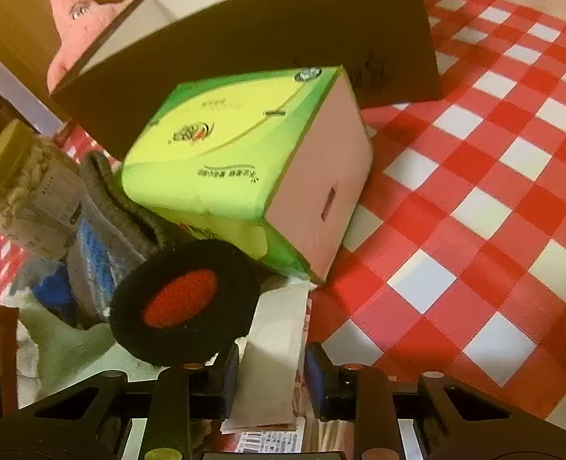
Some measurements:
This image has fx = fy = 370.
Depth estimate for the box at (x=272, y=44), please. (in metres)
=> Looks like 0.235 meters.
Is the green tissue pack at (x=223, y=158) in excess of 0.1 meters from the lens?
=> Yes
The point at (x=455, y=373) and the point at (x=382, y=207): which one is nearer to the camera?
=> The point at (x=455, y=373), I think.
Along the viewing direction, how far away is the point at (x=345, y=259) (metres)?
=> Roughly 0.212 meters.
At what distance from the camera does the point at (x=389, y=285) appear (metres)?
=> Roughly 0.192 meters.
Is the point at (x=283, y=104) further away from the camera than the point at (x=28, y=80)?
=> No
